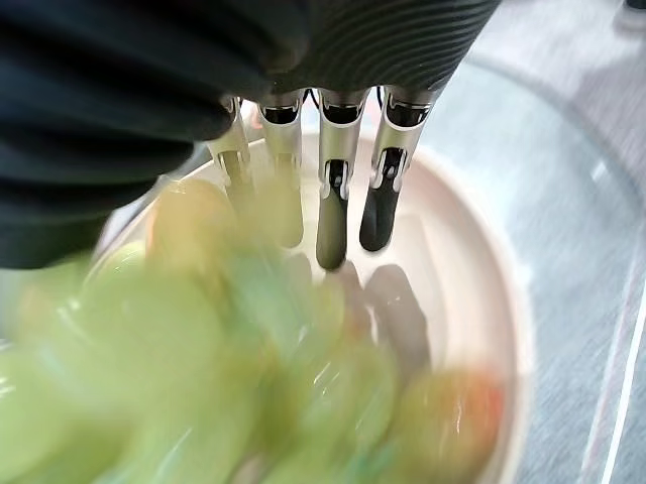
### I want to know how far the surface at 379,81 is from the camera. In centimeters, please. Just the number.
6.8

### Calculate the distance from the surface at 379,81 to the surface at 533,104. In centimeters, please. Just the number.
81.9

### Checking: how far is the surface at 641,221 from my camera right now (centimeters)? Just the number.
51.4

### camera to the surface at 192,446 distance pls
In centimeters, please. Just the number.
9.4

### I need the actual distance from the surface at 641,221 to the surface at 59,165, not the on-screen one. In centimeters, please. Just the number.
74.8

### Measured from the camera, is the surface at 533,104 farther than the surface at 59,165? Answer yes or no.
Yes

